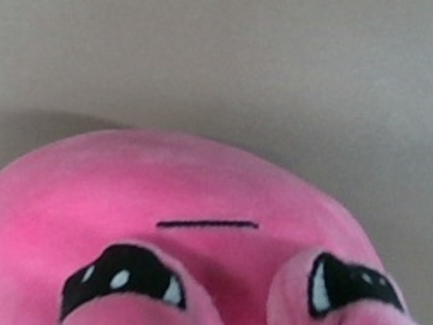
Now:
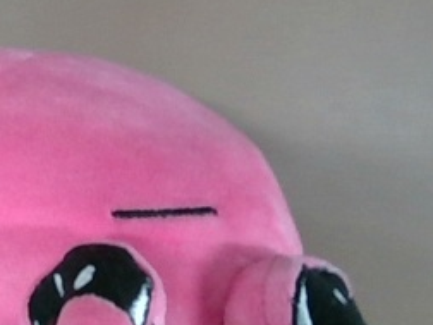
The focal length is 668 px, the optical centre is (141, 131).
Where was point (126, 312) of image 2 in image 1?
moved
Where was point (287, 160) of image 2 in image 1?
out of view
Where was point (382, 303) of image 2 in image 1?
out of view
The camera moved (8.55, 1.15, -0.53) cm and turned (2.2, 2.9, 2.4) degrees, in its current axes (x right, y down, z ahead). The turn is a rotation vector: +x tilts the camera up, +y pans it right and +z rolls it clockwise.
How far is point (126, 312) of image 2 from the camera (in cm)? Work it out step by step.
In image 1: it moved, so can't triangulate
Depth by eye: about 14.3 cm
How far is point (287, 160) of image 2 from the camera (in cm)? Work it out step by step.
In image 1: out of view, so can't triangulate
Depth by eye: about 38.6 cm
